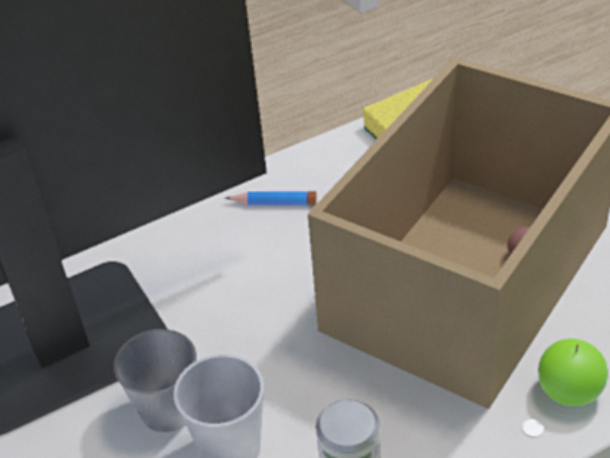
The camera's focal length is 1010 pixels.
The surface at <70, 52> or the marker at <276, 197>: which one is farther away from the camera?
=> the marker at <276, 197>
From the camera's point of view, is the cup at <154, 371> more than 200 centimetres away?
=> nope
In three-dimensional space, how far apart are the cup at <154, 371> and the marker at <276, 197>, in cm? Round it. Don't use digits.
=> thirty centimetres
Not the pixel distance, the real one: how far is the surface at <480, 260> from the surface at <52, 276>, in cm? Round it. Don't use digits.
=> forty-seven centimetres
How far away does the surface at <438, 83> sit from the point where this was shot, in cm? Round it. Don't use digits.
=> one hundred eleven centimetres
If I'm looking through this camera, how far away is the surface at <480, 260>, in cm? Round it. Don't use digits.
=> one hundred fourteen centimetres
